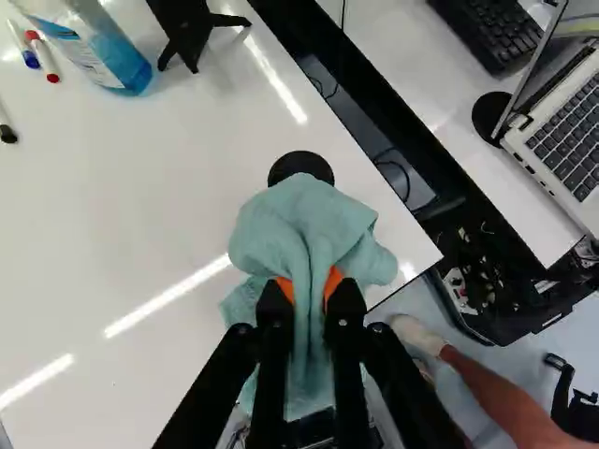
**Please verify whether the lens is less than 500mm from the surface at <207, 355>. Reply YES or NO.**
YES.

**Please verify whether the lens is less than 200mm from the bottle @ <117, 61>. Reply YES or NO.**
NO.

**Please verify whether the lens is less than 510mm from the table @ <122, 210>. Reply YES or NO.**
YES.

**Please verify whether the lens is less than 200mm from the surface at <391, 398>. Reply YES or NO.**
YES.

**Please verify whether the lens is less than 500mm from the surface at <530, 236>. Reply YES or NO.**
YES.

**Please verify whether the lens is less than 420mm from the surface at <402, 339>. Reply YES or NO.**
NO.

